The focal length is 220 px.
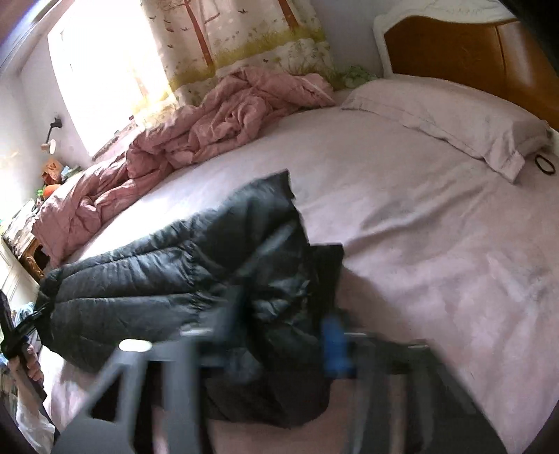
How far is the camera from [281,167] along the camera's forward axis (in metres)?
0.428

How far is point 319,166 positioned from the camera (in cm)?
38.1

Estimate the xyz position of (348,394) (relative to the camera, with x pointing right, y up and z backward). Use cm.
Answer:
(5.0, -11.5, -11.8)

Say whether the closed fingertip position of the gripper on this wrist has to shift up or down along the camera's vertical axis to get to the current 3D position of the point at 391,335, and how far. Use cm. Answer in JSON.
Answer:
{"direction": "down", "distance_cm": 4.2}

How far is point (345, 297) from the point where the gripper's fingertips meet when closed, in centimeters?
8.0

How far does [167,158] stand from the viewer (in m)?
0.726

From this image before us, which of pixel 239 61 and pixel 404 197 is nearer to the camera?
pixel 404 197

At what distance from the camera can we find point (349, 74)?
92.6 centimetres

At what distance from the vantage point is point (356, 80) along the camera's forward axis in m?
0.906

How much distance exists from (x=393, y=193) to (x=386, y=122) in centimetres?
34.0

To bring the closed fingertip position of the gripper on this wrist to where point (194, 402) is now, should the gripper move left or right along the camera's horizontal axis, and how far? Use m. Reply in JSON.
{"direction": "left", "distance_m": 0.024}

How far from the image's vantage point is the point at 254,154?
535 mm

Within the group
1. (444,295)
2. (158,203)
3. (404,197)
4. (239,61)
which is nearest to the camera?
(444,295)

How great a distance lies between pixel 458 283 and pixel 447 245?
50 millimetres

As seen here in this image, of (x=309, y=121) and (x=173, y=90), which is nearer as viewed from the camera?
(x=309, y=121)

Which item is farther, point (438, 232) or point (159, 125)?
point (159, 125)

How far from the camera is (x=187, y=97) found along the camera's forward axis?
92.9cm

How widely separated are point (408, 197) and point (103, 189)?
3.338ft

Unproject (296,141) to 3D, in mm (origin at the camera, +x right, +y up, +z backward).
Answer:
(45, 239, -510)

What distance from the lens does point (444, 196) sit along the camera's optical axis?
0.221 metres

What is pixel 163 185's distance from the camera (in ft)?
2.139

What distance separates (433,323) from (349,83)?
1242 millimetres

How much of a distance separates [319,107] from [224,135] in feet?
1.300

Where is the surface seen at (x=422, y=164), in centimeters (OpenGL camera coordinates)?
(24.0, 11.9, -28.5)

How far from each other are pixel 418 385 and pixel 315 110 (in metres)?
0.866

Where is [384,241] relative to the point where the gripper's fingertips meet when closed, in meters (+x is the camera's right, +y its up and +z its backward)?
(0.113, 0.030, -0.082)

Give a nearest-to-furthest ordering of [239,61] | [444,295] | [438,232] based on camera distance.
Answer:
[444,295]
[438,232]
[239,61]
